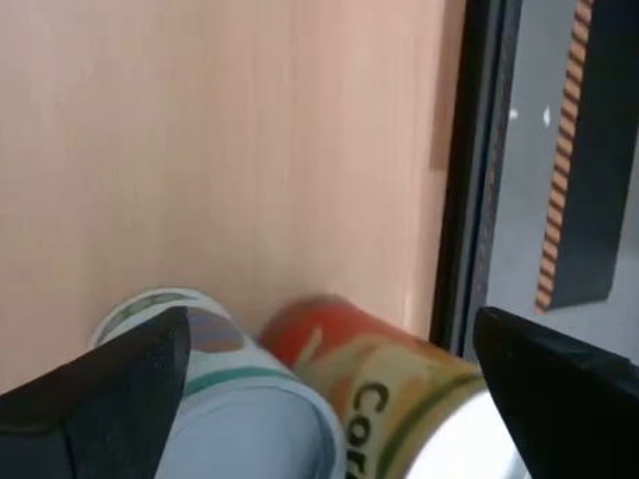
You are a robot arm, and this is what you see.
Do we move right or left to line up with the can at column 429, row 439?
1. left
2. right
2. right
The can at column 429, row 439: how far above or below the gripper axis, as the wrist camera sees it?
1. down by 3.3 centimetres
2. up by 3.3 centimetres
1. down by 3.3 centimetres
